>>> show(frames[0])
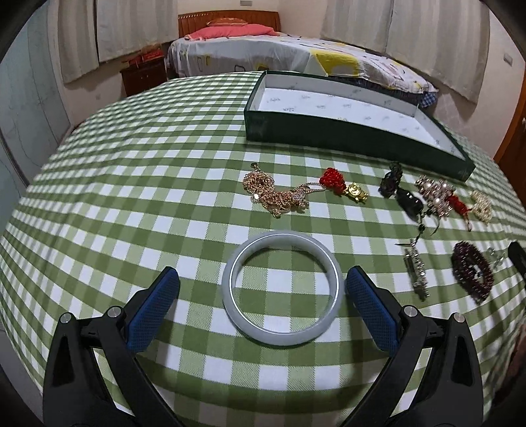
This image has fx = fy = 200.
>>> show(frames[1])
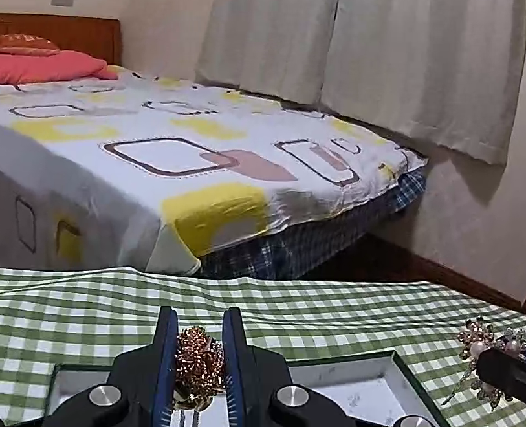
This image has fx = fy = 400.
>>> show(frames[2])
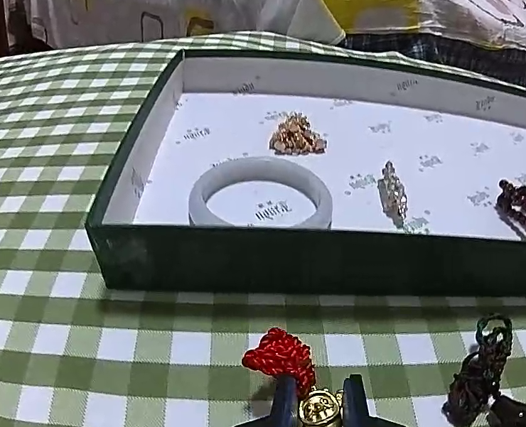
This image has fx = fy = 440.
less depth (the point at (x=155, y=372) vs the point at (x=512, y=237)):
point at (x=155, y=372)
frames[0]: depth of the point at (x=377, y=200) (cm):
15.6
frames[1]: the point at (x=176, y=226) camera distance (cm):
52.6
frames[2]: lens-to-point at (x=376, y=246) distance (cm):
15.7
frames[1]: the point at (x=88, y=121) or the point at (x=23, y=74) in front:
point at (x=88, y=121)
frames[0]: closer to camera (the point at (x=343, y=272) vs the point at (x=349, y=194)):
point at (x=343, y=272)
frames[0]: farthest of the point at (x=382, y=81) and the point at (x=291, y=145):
point at (x=382, y=81)
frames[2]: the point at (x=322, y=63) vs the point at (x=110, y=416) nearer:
point at (x=110, y=416)
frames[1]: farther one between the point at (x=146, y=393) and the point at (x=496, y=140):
point at (x=496, y=140)
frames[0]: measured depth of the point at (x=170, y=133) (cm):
22.2
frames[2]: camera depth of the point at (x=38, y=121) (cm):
30.2
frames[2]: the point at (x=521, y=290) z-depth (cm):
17.7
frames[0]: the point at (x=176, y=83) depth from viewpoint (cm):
38.3
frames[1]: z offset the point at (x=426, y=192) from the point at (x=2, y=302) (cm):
134.9
